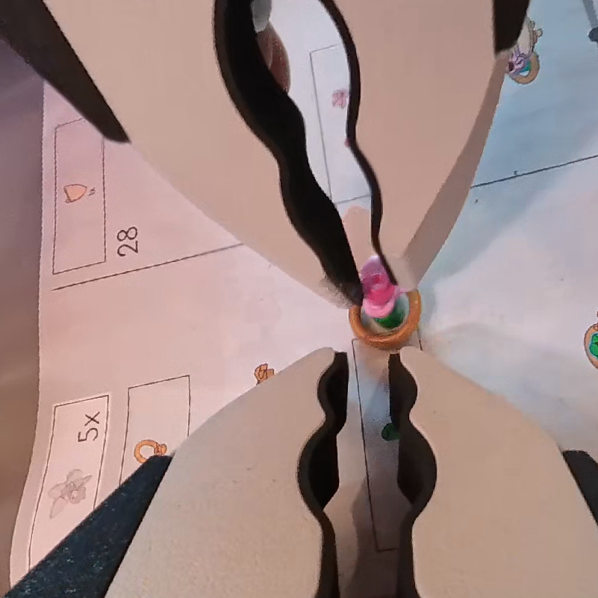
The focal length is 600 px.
Is point column 148, row 296 nearer the camera than point column 413, row 416, or is it the reverse? Tell me briefly. Answer: Point column 413, row 416, by the look of it.
How far is point column 564, row 355 to point column 413, row 416? [millimetres] Tell me briefly. Answer: Roughly 57 millimetres in a straight line.
How far away does point column 564, row 355 sit from the point where this was shot? [millimetres] Tell me briefly. Answer: That's 135 millimetres.
Of point column 139, row 247 and point column 324, row 325, which sits deeper in the scene? Tell me briefly. Answer: The farther one is point column 139, row 247.
